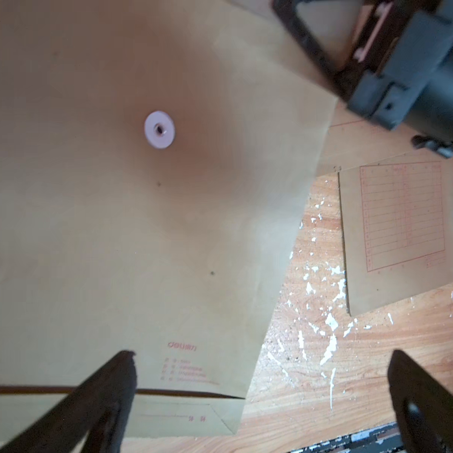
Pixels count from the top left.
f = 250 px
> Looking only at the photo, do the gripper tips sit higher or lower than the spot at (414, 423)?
higher
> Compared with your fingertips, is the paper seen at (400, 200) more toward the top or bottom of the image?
top
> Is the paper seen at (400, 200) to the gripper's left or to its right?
right
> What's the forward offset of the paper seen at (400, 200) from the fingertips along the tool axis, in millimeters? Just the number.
279
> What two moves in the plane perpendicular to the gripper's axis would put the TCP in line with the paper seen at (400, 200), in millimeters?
right 204, down 56
